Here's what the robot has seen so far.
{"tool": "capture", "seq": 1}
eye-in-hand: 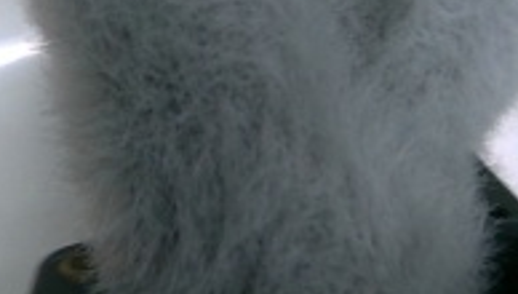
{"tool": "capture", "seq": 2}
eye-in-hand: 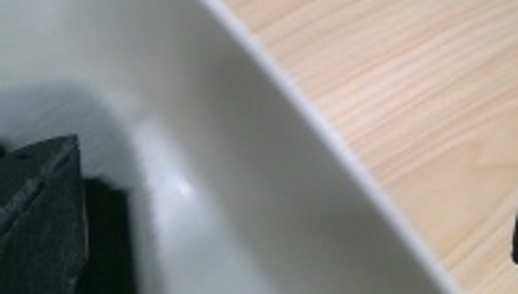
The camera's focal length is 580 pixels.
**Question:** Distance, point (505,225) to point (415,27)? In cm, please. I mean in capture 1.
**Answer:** 3.2

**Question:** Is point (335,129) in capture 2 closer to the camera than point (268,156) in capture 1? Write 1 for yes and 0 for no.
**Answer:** 0

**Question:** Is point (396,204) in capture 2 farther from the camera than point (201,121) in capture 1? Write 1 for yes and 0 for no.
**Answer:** 1

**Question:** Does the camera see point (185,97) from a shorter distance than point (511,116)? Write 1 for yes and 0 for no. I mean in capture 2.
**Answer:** 1

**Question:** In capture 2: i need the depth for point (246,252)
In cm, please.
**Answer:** 24.4

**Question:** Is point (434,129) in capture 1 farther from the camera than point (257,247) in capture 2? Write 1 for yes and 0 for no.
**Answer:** 0

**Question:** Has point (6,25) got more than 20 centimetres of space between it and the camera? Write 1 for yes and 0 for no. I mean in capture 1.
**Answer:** 0

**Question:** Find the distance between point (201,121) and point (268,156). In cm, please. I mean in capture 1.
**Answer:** 0.8

